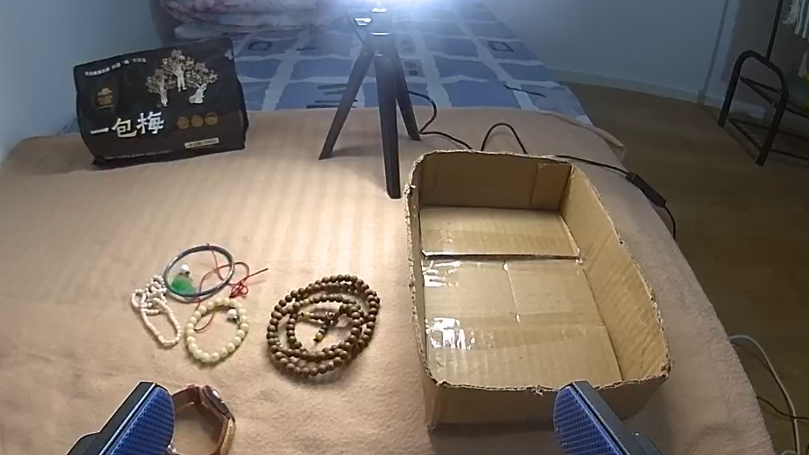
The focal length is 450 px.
What's the minimum gripper opening that fits around the beads seen at column 322, row 327?
About 9.8 centimetres.

Depth estimate for the watch, please.
Estimated at 29.1 centimetres.

